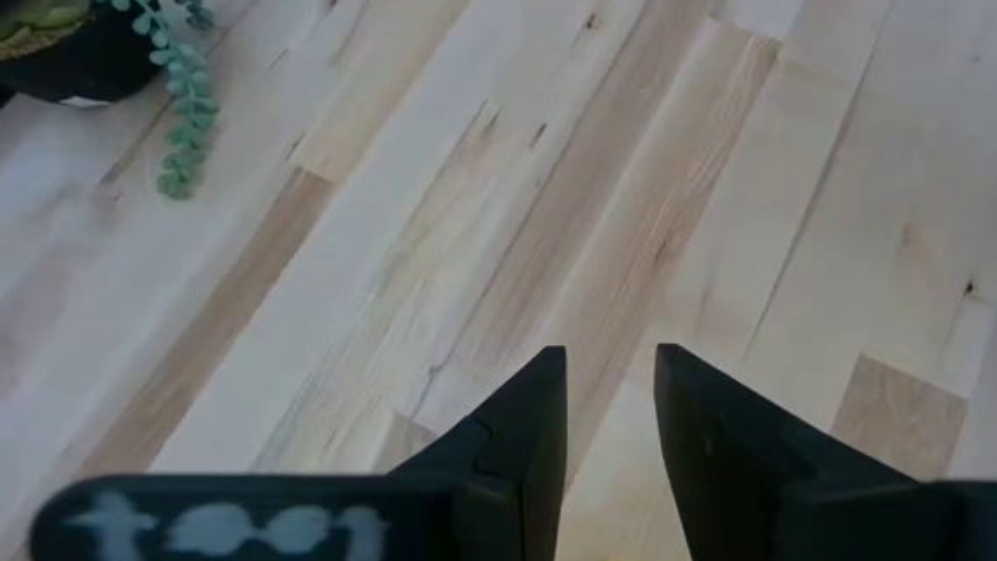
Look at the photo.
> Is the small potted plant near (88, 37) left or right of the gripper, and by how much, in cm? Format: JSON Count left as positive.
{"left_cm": 25.2}
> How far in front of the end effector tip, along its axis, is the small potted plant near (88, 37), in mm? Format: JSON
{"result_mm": 210}
